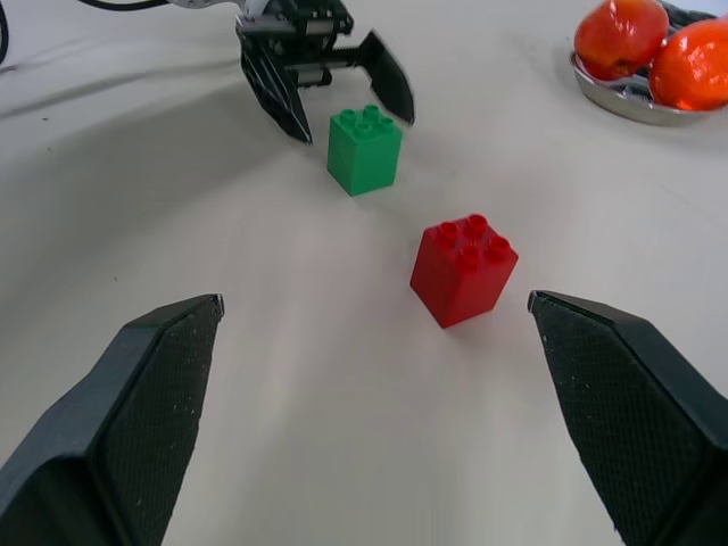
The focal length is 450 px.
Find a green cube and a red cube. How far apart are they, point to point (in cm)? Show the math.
Green cube: at (365, 139), depth ≈ 24.7 cm
Red cube: at (466, 262), depth ≈ 18.5 cm
Difference across the image ≈ 8.0 cm
Depth difference = 24.7 - 18.5 = 6.2 cm
Total distance = √(difference across the image² + depth difference²) = √(8.0² + 6.2²) = 10.1 cm
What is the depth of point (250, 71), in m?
0.293
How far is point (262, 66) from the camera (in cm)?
28.0
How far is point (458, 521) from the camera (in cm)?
15.7
